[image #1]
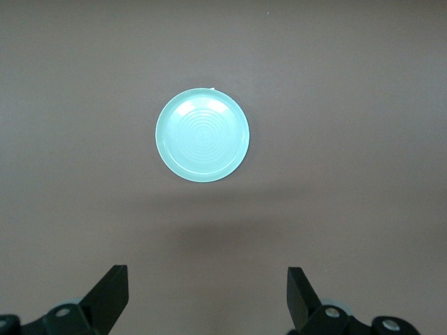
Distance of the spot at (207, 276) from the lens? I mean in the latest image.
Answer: 58.3 centimetres
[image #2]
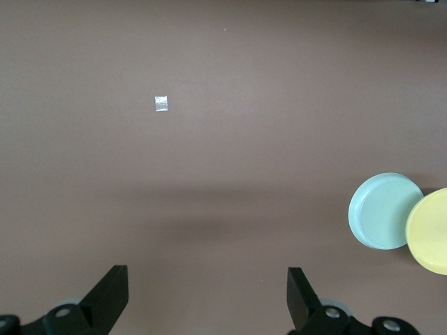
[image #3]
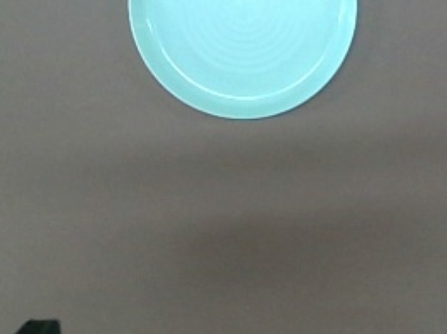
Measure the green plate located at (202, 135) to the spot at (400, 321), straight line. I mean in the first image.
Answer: 47.6 centimetres
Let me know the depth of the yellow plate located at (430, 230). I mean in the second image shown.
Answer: 55.5 centimetres
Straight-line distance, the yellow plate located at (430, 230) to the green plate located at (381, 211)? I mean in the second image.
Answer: 9.6 centimetres
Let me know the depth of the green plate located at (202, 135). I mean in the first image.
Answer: 54.1 centimetres
